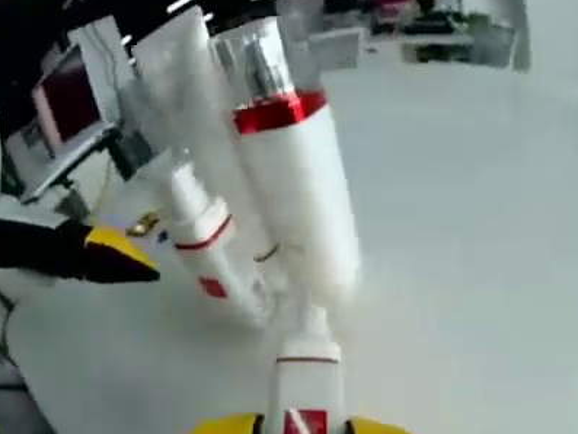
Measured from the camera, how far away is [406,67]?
33.89 inches

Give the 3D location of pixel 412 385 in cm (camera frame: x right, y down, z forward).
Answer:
(6.4, 8.4, 13.2)

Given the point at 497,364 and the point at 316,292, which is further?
the point at 316,292

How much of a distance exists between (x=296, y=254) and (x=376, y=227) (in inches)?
3.84

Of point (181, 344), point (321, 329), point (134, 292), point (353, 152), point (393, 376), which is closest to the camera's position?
point (321, 329)

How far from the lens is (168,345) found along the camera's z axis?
0.669 feet

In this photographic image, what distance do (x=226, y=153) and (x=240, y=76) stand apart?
1.73 inches

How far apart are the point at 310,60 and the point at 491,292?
1.776m

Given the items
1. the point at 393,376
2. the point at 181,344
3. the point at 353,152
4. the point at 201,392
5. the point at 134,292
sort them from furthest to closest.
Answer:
the point at 353,152 > the point at 134,292 > the point at 181,344 > the point at 201,392 > the point at 393,376

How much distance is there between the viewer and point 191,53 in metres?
0.134

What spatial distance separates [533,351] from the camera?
119 millimetres

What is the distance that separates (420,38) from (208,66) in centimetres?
255.4

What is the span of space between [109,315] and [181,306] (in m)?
0.095

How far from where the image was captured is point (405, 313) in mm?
170

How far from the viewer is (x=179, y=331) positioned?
0.698 feet

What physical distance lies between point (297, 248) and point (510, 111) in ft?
1.567

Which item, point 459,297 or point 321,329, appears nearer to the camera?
point 321,329

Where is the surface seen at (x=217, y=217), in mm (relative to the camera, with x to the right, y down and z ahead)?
(-35, 0, 148)

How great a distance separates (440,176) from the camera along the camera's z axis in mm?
282

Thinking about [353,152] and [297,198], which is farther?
[353,152]

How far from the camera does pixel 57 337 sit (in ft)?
0.856

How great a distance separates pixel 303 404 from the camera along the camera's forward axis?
0.090 meters

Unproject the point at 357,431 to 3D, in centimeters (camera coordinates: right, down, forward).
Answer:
(2.1, 6.6, 7.7)
